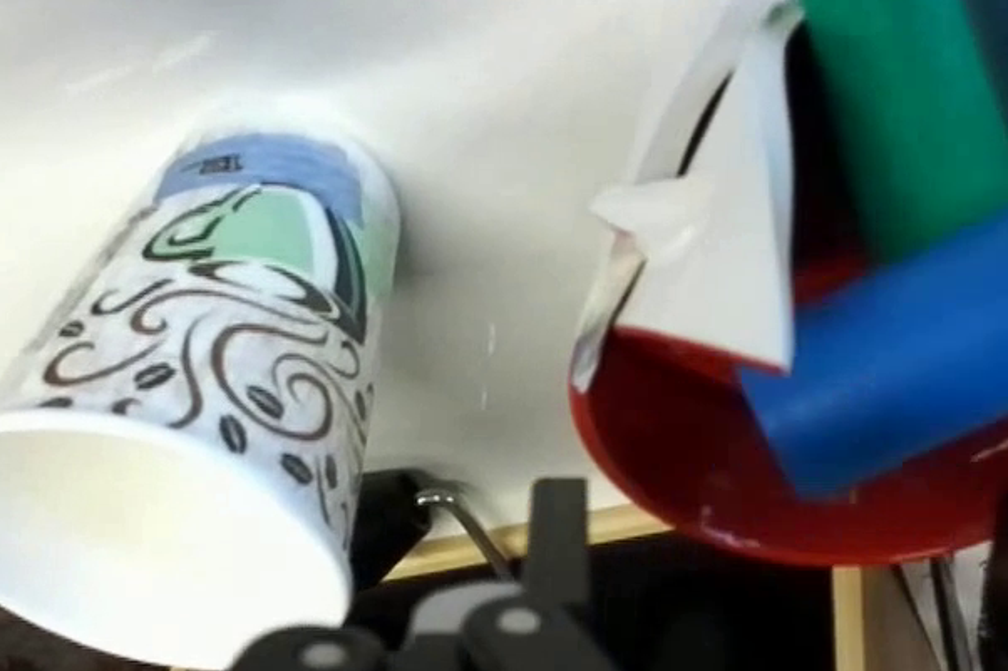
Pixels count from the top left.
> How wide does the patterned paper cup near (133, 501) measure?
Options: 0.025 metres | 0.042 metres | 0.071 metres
0.071 metres
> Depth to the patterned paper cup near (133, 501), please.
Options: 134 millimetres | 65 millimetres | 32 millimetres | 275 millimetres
275 millimetres
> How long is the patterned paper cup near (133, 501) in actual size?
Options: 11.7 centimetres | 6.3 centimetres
11.7 centimetres
